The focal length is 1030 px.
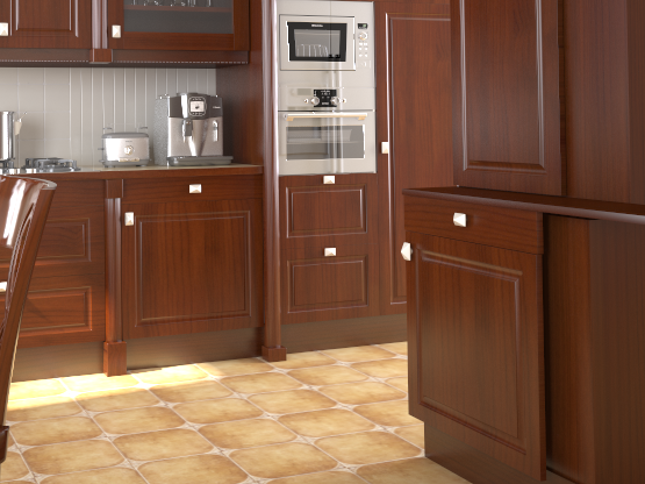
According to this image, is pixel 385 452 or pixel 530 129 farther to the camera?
pixel 385 452

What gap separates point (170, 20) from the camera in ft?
13.9

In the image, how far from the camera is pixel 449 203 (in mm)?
2889

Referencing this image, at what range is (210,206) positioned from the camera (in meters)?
4.29

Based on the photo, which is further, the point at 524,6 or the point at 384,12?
the point at 384,12

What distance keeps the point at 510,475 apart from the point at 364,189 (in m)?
1.98

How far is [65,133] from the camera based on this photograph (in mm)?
4560

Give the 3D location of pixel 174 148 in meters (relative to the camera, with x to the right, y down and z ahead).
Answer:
(-0.64, -0.40, 4.42)

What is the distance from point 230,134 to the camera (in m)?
4.70

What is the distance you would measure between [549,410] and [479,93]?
0.90 m

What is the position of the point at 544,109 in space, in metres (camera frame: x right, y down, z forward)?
(0.59, -0.35, 2.76)

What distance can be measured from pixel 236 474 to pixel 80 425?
72 cm

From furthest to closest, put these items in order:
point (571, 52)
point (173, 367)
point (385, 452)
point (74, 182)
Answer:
point (173, 367) → point (74, 182) → point (385, 452) → point (571, 52)

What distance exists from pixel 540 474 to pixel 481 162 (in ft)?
2.89

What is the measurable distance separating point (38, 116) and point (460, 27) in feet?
7.28

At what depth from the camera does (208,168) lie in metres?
4.22

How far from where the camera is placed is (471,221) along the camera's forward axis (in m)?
2.80

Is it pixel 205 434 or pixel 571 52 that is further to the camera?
pixel 205 434

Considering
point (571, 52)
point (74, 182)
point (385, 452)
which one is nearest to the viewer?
point (571, 52)

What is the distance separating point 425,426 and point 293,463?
1.34 feet

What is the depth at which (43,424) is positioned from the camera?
350 cm

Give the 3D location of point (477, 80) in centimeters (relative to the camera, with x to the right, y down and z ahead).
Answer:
(45, -47, 301)

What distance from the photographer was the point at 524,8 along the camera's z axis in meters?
2.78
